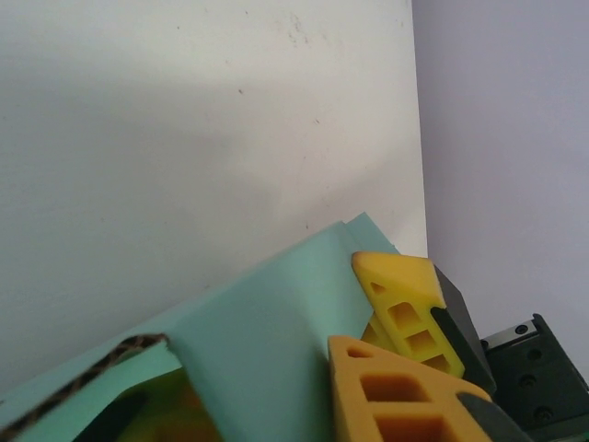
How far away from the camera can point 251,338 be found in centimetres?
8.2

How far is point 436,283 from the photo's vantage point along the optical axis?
0.144m

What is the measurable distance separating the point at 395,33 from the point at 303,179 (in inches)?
12.35

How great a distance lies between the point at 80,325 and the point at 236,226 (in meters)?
0.107

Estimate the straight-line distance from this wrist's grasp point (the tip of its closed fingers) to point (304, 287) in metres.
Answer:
0.024

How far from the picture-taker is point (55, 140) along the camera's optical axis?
0.149 m

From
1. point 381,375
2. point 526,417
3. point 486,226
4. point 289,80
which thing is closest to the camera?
point 381,375

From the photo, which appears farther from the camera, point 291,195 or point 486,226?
point 486,226

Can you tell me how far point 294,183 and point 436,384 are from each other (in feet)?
0.777

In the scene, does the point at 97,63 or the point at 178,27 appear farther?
the point at 178,27

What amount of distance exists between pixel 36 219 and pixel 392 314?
145mm

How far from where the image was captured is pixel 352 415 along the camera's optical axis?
5.8cm

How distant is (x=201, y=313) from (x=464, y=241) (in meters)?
0.690

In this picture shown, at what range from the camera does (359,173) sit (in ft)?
1.306

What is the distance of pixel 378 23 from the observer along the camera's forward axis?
435mm

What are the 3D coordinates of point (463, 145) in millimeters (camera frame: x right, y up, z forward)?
(299, 131, 625)

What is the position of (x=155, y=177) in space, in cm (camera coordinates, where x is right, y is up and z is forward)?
(-7.1, 2.3, 18.8)

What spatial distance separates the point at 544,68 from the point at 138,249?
0.627 metres

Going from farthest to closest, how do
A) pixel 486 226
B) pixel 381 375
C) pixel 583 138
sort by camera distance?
pixel 486 226 > pixel 583 138 > pixel 381 375

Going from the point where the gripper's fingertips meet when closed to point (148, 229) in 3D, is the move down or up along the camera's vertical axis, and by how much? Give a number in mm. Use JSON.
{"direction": "up", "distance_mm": 30}

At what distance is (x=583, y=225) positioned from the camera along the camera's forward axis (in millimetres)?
567

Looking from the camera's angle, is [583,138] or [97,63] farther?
[583,138]

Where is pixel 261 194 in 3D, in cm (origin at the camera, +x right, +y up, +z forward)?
(-2.1, 1.9, 26.0)

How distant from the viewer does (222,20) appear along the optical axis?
22.4 cm

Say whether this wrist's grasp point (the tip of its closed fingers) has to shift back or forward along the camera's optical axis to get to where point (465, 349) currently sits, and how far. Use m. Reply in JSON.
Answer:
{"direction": "forward", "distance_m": 0.038}

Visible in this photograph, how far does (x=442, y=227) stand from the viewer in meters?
0.687

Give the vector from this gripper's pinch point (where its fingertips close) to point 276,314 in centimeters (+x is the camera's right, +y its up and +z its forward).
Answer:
(-0.6, 1.0, 0.2)
